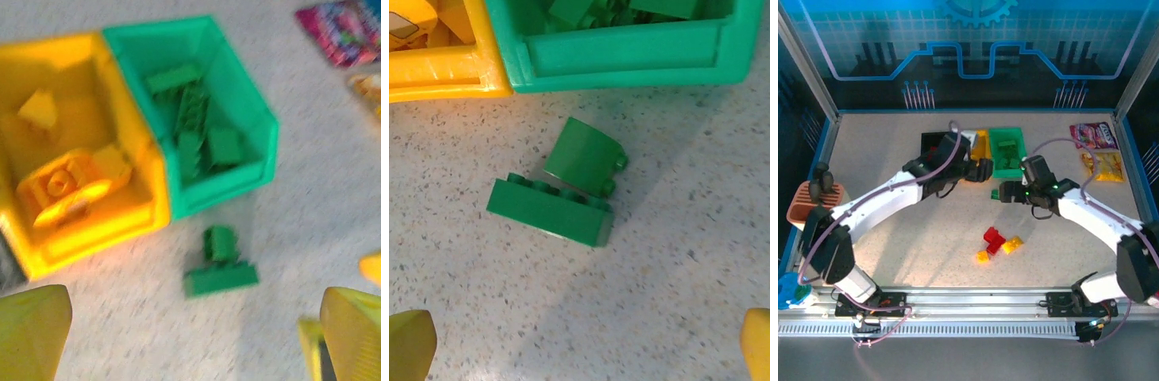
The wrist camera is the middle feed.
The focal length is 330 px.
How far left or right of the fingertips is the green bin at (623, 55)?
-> 1.8 cm right.
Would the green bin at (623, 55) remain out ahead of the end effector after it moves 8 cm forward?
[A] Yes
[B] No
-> A
